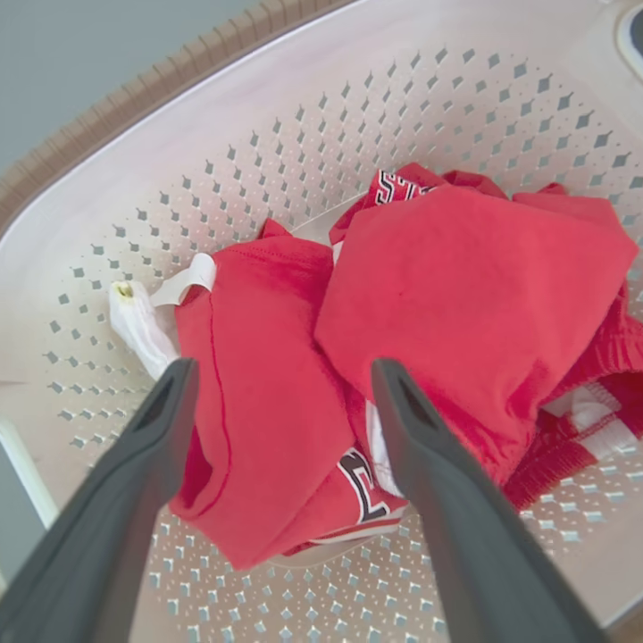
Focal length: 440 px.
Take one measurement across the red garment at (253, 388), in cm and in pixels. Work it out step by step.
Physical size ~ 14.2 cm
Edge pixels: (214, 255), (299, 544)
Size in pixels = sqrt((299 - 214)**2 + (544 - 255)**2) = 301 px
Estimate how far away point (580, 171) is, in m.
0.215
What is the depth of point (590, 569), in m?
0.147
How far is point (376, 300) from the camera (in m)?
0.188
